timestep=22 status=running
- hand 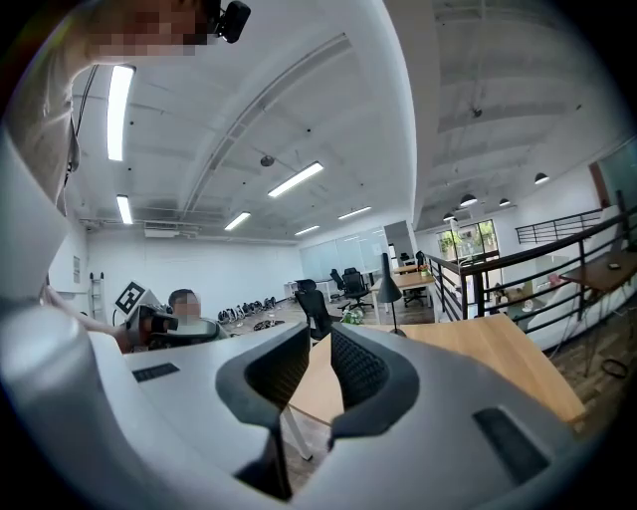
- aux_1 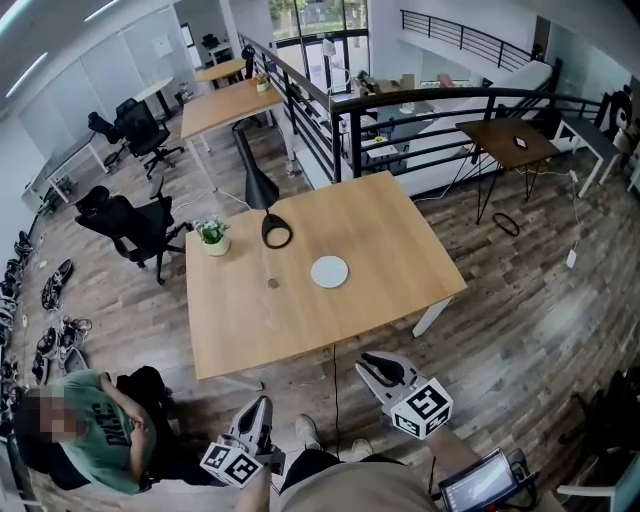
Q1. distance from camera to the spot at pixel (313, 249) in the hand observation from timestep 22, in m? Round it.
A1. 6.6 m.

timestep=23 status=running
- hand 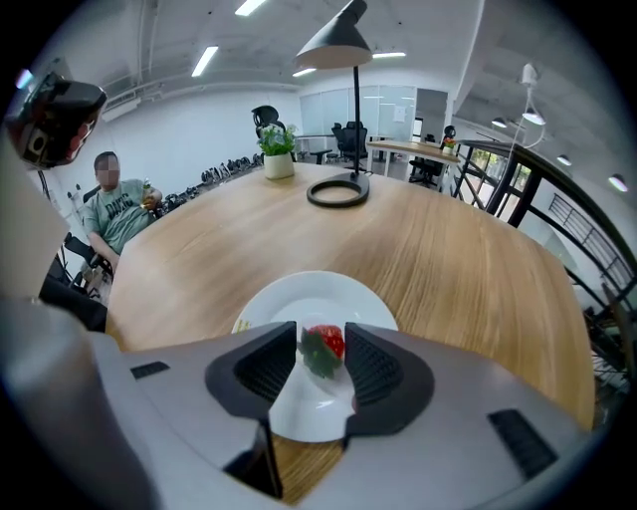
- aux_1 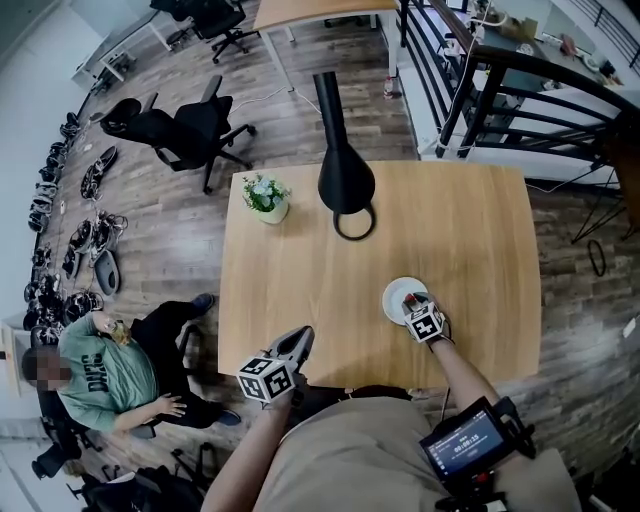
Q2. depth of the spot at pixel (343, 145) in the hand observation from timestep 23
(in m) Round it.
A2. 2.7 m.

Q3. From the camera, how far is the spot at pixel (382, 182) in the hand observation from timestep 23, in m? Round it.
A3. 0.4 m.

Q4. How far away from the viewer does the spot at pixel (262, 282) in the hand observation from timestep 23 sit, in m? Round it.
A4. 0.2 m.

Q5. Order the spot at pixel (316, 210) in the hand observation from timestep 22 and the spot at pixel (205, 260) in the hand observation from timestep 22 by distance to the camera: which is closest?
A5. The spot at pixel (205, 260) in the hand observation from timestep 22.

